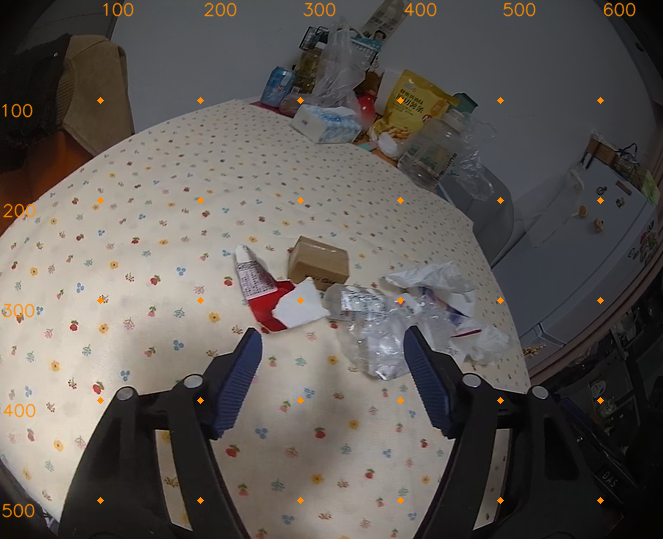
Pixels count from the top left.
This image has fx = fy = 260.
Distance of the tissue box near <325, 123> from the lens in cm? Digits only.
45.0
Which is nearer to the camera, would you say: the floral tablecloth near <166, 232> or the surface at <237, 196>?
floral tablecloth near <166, 232>
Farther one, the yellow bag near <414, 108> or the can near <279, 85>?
yellow bag
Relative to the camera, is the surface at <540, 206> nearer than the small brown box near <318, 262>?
No
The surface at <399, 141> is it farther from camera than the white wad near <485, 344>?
Yes
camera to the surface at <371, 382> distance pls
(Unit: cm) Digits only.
18.1
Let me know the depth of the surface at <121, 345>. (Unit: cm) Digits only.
11.1
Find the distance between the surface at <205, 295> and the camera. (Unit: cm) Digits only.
16.7
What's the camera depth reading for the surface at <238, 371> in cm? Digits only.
8.3
